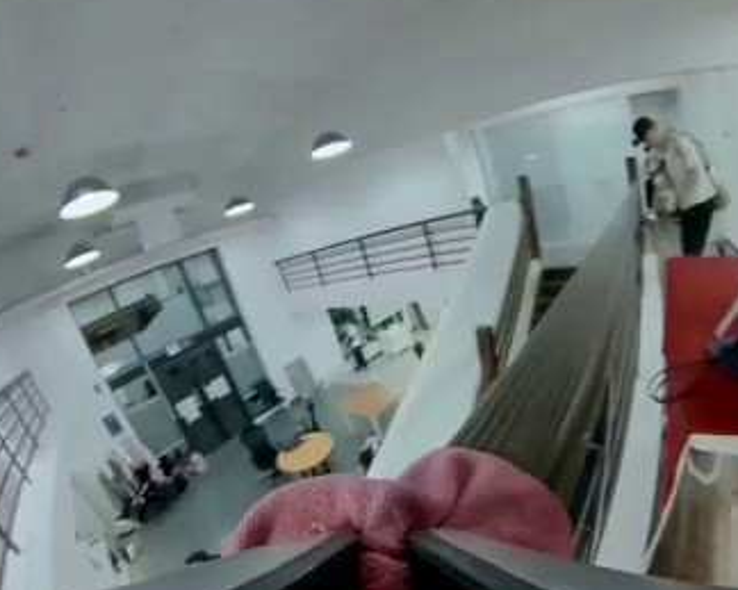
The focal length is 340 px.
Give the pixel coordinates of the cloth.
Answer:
(413,511)

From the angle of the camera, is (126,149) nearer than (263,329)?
Yes

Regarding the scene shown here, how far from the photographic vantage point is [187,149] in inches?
212.34

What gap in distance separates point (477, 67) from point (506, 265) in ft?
8.623

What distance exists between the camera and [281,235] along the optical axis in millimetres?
9009

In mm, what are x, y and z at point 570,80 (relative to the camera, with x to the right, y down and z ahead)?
(2409, -2746, 3702)

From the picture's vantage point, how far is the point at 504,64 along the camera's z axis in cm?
394.9

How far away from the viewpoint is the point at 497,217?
4092 millimetres

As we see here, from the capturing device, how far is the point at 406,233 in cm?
629.9

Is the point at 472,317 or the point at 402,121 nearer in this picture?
the point at 472,317

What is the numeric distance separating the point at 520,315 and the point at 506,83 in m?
3.056

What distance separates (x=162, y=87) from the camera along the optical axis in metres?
3.691

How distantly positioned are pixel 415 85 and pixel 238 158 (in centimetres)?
362.8

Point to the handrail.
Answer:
(572,356)

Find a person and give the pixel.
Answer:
(684, 174)

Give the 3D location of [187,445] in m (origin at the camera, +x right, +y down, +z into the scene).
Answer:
(-4.351, 3.410, 7.122)

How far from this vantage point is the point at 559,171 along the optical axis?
5595 millimetres

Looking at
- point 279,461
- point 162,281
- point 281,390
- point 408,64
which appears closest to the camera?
point 408,64

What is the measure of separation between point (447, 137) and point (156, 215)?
16.387 feet

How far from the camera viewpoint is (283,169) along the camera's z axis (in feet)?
24.053
